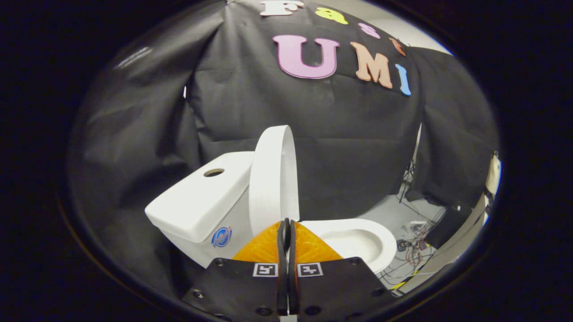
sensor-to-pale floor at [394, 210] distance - 996 mm
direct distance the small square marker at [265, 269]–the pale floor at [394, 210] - 1367 mm
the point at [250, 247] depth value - 92 mm
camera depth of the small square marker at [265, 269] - 61 mm
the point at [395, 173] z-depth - 895 mm
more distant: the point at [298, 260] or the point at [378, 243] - The point at [378, 243]
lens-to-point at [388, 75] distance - 552 mm
